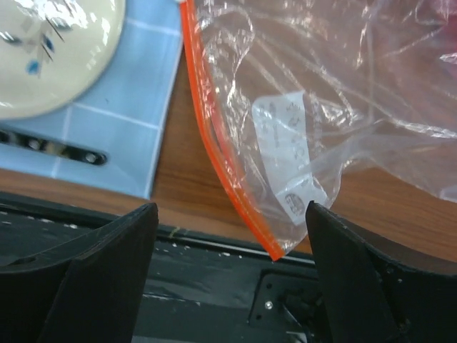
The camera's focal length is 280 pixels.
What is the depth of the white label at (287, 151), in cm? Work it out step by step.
Physical span ≈ 12.5 cm
Edge pixels: (276, 96), (303, 221)
Apparent span = √((303 − 276)² + (221 − 96)²) = 128 px
Distance = focal length × physical span ÷ apparent span = 280 × 12.5 ÷ 128 = 27.3 cm
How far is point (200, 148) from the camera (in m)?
0.276
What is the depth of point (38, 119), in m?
0.242
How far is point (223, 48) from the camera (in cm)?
25.6
